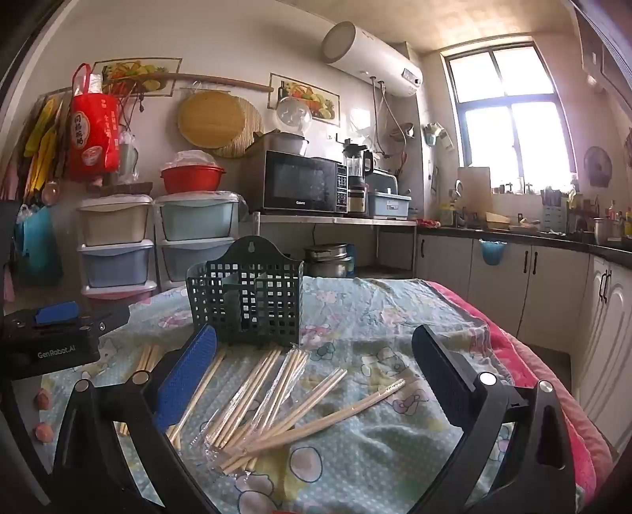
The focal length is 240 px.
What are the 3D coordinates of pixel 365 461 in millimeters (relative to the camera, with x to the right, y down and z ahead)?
(40, 157, 138)

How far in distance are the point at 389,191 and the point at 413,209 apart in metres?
0.294

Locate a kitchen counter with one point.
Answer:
(533, 237)

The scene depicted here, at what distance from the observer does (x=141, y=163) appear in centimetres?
91.8

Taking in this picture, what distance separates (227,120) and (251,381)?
4.282 ft

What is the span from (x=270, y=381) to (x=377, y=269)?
156.4 cm

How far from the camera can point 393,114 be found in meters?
1.831

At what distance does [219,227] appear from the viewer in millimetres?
911

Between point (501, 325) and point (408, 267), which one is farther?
point (408, 267)

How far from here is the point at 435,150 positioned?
1875 millimetres

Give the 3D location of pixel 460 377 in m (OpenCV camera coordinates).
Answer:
(0.049, 0.039, 0.063)

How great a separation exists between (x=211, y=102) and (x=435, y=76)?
7.032 feet

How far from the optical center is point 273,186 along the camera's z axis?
0.985m

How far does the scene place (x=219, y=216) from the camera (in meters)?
0.897

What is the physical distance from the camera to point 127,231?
71.0 centimetres

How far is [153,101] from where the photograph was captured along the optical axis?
86.7 cm

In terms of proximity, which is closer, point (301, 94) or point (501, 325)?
point (501, 325)

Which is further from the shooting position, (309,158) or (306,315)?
(309,158)
